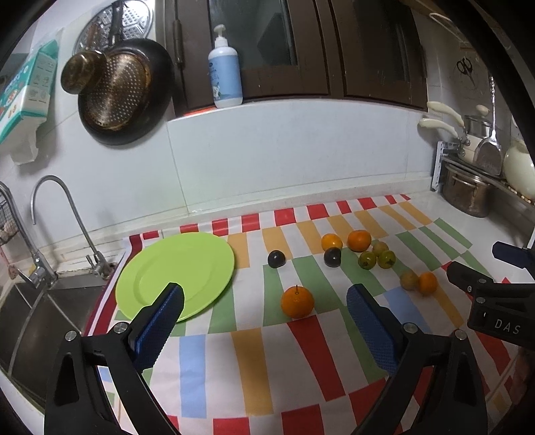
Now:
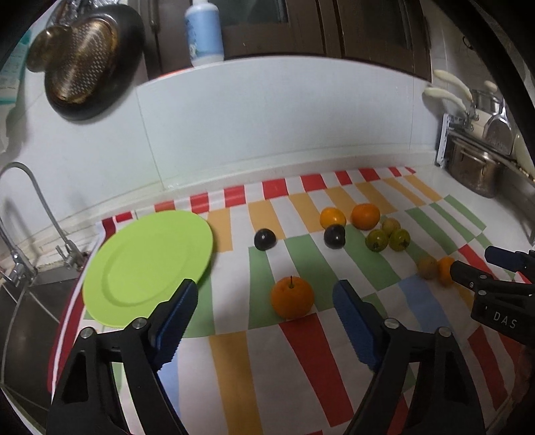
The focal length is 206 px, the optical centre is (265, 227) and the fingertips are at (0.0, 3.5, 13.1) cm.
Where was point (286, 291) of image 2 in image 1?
[293, 297]
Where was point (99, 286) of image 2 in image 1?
[131, 291]
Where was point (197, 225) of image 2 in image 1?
[218, 245]
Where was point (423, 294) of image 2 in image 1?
[404, 302]
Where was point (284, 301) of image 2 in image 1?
[291, 305]
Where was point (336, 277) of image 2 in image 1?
[332, 289]
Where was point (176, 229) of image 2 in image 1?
[200, 247]
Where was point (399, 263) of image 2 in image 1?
[385, 278]
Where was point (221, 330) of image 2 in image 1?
[241, 327]
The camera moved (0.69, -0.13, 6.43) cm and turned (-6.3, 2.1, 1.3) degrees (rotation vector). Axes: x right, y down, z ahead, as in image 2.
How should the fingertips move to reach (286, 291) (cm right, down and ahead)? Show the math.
Match in image 1: (293, 297)
Lens distortion: too large to triangulate
Estimated depth ≈ 17.1 cm
Right of the camera ≈ 1.9 cm
Down from the camera ≈ 5.5 cm
From the fingertips = (right, down, depth) − fingertips = (1.9, 5.5, 17.1) − (0.0, 3.5, 13.1) = (1.9, 2.0, 4.0) cm
Between the fingers? no
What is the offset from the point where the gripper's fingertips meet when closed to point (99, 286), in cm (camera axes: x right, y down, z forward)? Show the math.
Match in image 1: (131, 291)
Lens distortion: too large to triangulate
Estimated depth ≈ 21.3 cm
Right of the camera ≈ -23.5 cm
Down from the camera ≈ 8.4 cm
From the fingertips = (right, down, depth) − fingertips = (-23.5, 8.4, 21.3) − (0.0, 3.5, 13.1) = (-23.5, 4.9, 8.2) cm
Between the fingers? no
